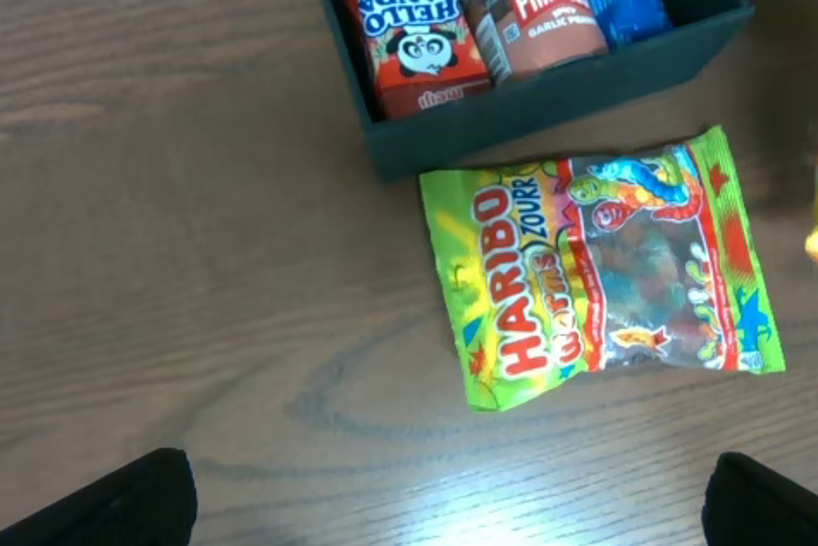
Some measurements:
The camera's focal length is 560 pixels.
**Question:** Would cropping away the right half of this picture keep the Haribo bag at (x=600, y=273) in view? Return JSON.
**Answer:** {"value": "no"}

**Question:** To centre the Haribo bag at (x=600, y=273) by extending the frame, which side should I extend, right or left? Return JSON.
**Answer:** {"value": "right"}

